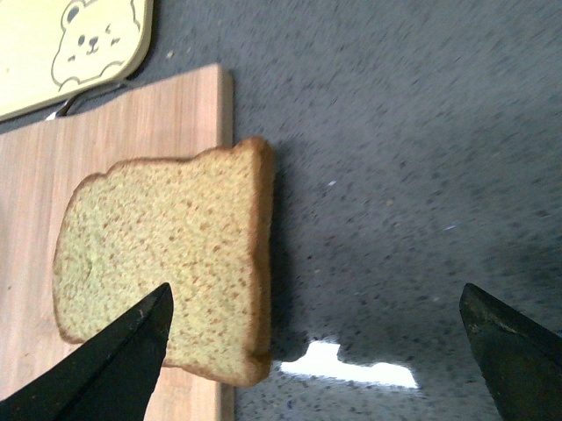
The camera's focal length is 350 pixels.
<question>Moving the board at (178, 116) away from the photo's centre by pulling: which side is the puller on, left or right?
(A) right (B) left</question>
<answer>(B)</answer>
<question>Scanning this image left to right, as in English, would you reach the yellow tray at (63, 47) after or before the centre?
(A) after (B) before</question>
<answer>(B)</answer>
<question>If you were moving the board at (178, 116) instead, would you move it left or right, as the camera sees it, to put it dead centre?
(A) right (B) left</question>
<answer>(A)</answer>
